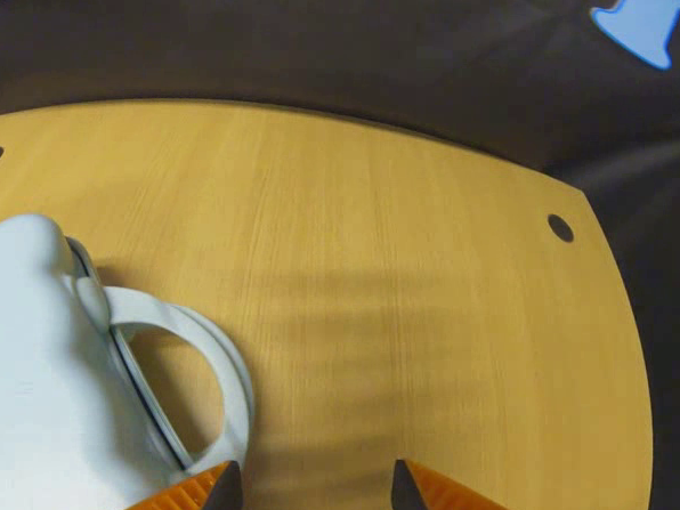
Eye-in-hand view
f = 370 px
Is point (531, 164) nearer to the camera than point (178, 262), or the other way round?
point (178, 262)
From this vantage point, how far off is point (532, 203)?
around 50.3 centimetres
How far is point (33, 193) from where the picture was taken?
around 31.4 centimetres
